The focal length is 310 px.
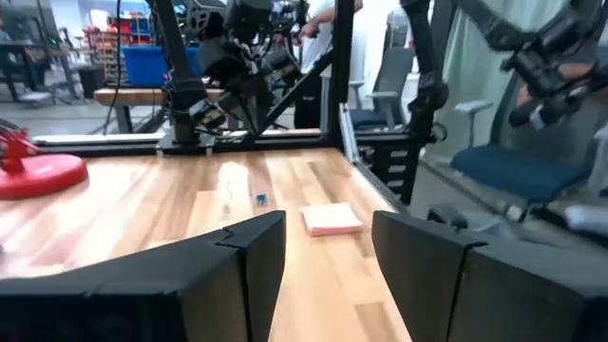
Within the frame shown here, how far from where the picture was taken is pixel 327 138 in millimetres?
779

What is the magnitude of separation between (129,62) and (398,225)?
213.3cm

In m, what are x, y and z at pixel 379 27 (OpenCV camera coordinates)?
(0.789, -1.576, 3.287)

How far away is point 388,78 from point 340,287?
254.2 cm

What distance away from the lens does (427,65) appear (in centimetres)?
76.9

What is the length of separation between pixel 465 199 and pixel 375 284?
2.274 m

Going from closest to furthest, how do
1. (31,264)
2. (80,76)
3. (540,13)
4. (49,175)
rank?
(31,264), (49,175), (540,13), (80,76)

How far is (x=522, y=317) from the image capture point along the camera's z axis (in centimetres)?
4.9

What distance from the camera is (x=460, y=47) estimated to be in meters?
2.756

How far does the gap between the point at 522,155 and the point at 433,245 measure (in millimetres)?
1999

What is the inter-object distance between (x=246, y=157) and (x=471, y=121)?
4.986 ft

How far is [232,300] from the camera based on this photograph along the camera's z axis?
2.18 inches

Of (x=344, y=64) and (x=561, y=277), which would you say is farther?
(x=344, y=64)

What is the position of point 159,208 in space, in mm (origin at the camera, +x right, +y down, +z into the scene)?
(-233, 55, 486)

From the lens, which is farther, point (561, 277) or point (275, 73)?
point (275, 73)

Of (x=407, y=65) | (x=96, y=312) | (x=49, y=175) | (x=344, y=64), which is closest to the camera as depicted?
(x=96, y=312)

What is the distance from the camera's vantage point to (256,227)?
79 mm

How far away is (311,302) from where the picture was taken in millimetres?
320

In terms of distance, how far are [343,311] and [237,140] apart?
528 millimetres

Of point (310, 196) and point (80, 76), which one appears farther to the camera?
point (80, 76)

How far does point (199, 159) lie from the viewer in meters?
0.694

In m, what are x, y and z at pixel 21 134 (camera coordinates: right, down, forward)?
(-0.487, -0.067, 0.521)

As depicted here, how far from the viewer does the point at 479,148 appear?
178.0 cm
